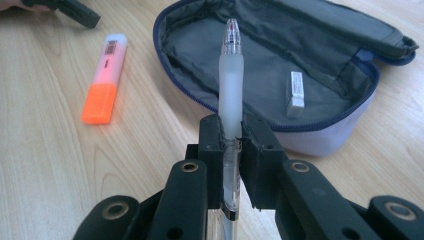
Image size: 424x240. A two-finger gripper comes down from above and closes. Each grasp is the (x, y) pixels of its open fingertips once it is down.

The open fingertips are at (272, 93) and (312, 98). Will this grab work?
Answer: Yes

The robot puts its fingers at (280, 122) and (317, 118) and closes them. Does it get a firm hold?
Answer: No

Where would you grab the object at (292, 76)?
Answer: [[274, 94], [310, 100]]

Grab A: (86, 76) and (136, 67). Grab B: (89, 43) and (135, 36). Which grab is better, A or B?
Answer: A

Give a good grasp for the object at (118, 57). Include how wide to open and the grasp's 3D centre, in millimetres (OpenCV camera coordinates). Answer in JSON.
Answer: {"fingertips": [[89, 78], [130, 76]], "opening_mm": 44, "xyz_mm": [-109, -45, 233]}

